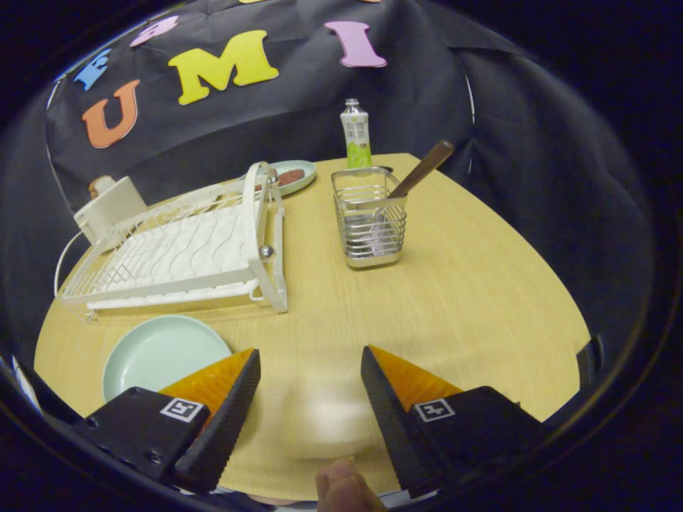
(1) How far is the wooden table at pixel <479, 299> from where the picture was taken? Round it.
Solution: 9 in
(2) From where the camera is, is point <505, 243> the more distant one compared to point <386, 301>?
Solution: yep
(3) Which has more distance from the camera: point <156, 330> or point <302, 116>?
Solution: point <302, 116>
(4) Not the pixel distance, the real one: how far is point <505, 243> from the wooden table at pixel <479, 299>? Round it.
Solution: 5 in
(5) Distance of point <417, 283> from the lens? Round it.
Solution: 10 in
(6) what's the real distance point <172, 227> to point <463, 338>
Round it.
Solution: 22 in
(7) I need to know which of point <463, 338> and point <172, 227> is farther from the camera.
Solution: point <172, 227>
